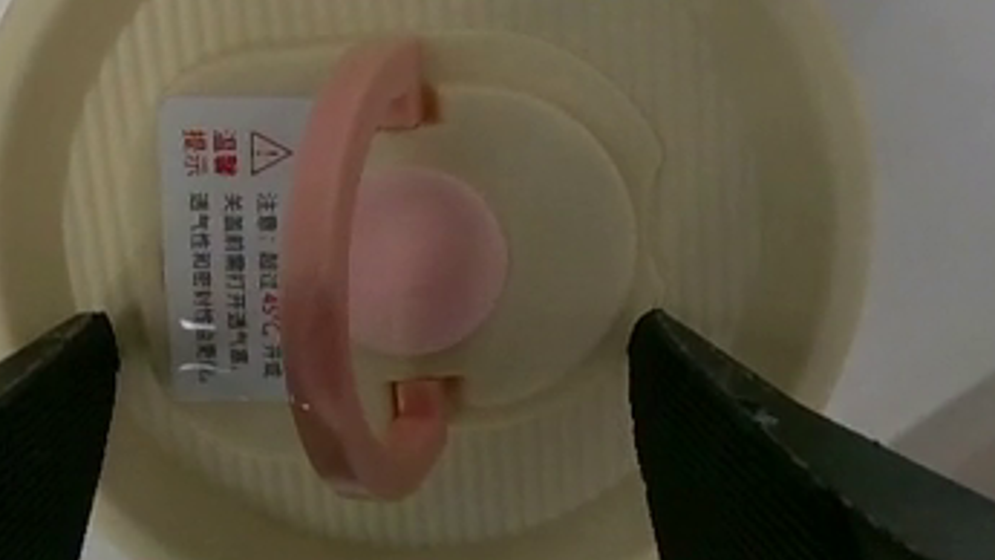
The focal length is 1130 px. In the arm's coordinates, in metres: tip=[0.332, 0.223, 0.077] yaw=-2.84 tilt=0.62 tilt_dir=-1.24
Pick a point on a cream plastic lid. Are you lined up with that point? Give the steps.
Cream plastic lid: pixel (607, 12)
Where the gripper would land if lowered straight down: (363, 327)
Offset right in the picture ≈ 0.029 m
Offset up in the picture ≈ 0.042 m
Picture right, in the arm's axes = (cos(yaw), sin(yaw)) = (cos(-2.84), sin(-2.84)) = (-0.955, -0.297)
Picture up, in the arm's axes = (-sin(yaw), cos(yaw)) = (0.297, -0.955)
Move = offset right × picture right + offset up × picture up = 0.029 × (-0.955, -0.297) + 0.042 × (0.297, -0.955) = (-0.015, -0.049) m
New position = tip + move = (0.332, 0.223) + (-0.015, -0.049) = (0.317, 0.174) m
Length of the move = √((-0.015)² + (-0.049)²) = 0.051 m
Lined up (within 0.02 m)? 0.051 ≥ 0.02, so no
